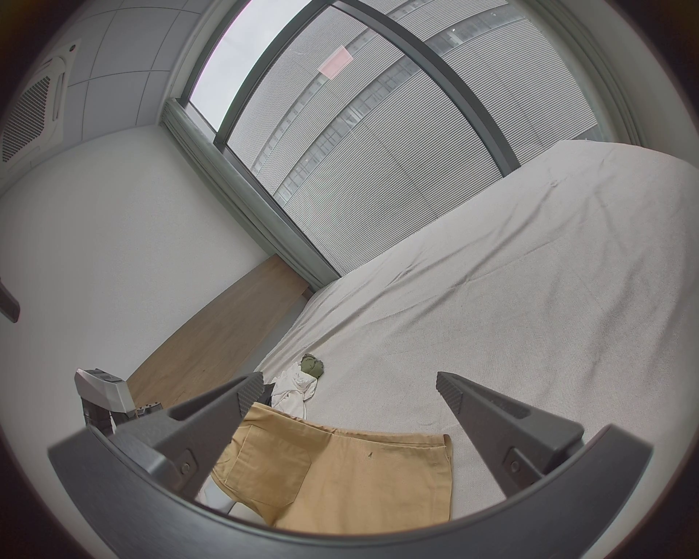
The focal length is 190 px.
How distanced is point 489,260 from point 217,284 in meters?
1.409

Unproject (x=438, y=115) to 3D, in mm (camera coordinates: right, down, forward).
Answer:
(500, -914, 768)

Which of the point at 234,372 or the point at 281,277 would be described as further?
the point at 281,277

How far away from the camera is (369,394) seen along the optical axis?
0.352 meters

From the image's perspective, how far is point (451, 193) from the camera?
3.148ft

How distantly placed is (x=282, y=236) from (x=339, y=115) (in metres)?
0.905

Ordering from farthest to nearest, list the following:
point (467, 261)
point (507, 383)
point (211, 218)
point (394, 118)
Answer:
1. point (211, 218)
2. point (394, 118)
3. point (467, 261)
4. point (507, 383)

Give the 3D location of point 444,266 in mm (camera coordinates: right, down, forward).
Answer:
(287, -44, 525)

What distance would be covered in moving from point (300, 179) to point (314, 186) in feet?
0.403

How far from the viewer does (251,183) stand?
4.245ft

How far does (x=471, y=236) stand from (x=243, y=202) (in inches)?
58.18

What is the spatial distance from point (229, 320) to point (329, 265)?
836 mm

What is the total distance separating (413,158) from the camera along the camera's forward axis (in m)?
0.944

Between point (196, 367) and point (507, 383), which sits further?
point (196, 367)

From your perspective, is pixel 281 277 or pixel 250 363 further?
pixel 281 277

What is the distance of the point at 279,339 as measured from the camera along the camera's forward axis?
118.0 cm

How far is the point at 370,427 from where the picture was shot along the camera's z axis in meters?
0.284

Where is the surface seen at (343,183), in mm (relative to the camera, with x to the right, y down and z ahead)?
(-34, -640, 1153)

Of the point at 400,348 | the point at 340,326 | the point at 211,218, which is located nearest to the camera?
the point at 400,348

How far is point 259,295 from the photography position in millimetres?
1216

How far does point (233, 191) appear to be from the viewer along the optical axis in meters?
1.223

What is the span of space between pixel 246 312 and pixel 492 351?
1226 mm

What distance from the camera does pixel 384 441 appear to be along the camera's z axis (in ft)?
0.773
